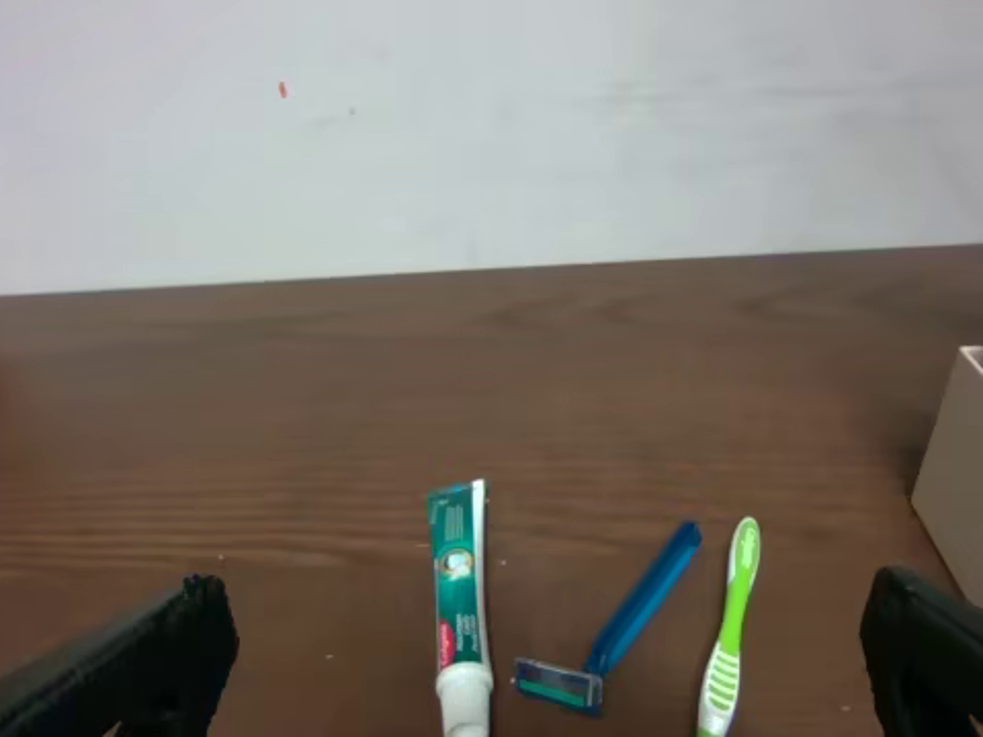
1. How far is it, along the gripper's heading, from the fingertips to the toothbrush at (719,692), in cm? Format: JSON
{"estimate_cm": 10.0}
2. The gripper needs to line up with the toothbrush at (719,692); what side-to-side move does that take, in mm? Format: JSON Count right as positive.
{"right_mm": 72}
